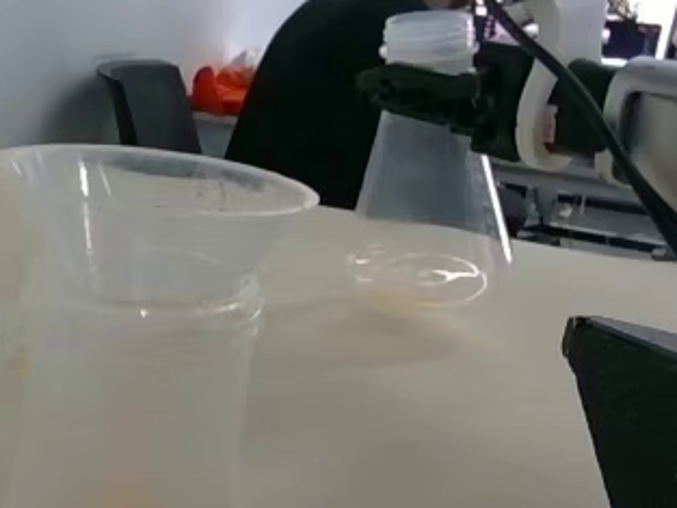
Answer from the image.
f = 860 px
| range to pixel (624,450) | 0.093 meters |
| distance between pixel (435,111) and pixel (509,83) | 0.042 meters |
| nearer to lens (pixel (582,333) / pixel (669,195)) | Pixel (582,333) |
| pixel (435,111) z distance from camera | 0.453 meters |
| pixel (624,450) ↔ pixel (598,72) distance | 0.349 meters |
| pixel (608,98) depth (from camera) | 0.404 meters |
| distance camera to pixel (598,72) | 0.414 meters |
